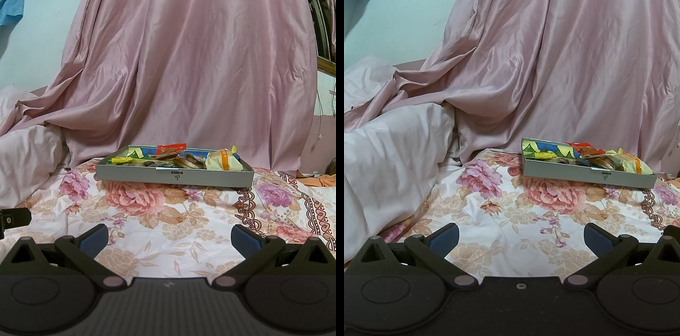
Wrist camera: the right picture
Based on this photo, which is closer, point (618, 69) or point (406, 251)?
point (406, 251)

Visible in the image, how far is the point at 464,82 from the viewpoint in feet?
1.883

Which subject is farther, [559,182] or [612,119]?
[612,119]

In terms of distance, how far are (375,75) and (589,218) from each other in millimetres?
810

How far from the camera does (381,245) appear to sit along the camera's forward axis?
0.072m

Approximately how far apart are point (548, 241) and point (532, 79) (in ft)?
1.642

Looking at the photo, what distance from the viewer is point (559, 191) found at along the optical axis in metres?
0.431

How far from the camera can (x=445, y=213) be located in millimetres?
352

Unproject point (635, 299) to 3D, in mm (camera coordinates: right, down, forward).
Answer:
(38, 40, 40)

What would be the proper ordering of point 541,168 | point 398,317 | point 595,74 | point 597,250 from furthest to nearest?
1. point 595,74
2. point 541,168
3. point 597,250
4. point 398,317

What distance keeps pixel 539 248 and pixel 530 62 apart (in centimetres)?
55.3

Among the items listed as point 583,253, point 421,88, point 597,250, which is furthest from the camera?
point 421,88

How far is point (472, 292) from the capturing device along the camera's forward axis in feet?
0.170

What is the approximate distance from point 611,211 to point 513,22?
70.4 centimetres

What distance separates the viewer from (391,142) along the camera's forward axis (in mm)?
253

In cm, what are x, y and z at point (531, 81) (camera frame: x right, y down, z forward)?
(6.1, -28.6, 58.8)

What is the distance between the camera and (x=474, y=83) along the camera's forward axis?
0.570m

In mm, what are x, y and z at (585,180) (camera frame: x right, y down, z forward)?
(158, 27, 396)

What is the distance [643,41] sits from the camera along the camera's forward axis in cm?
56.5

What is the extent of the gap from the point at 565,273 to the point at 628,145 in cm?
73.1

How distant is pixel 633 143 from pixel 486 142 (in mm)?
667

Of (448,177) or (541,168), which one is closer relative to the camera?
(541,168)

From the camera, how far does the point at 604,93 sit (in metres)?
0.636
